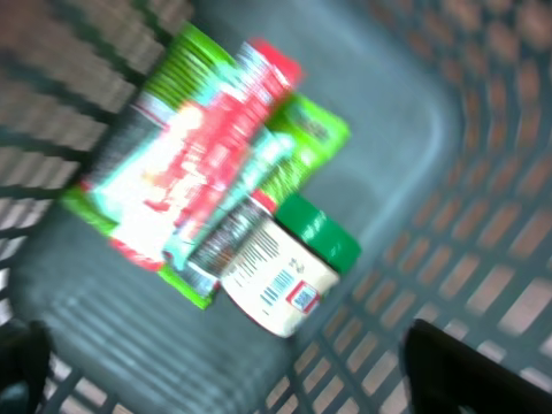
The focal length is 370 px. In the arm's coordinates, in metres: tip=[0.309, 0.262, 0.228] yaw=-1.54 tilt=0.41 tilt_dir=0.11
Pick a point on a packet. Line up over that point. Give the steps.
Packet: at (200, 147)
Going straight down, the gripper lands at: (235, 240)
Gap right in the image: about -0.021 m
Gap up in the image: about 0.064 m
Image right, in the arm's axes = (cos(yaw), sin(yaw)) = (cos(-1.54), sin(-1.54)) = (0.031, -1.000)
Image up, in the arm's axes = (-sin(yaw), cos(yaw)) = (1.000, 0.031)
Move = gap right * image right + gap up * image up = -0.021 * (0.031, -1.000) + 0.064 * (1.000, 0.031) = (0.063, 0.023) m
Target = tip + move = (0.309, 0.262) + (0.063, 0.023) = (0.372, 0.285) m
Length of the move = sqrt(0.063^2 + 0.023^2) = 0.067 m
Lined up already (within 0.02 m)? 0.067 >= 0.02, so no
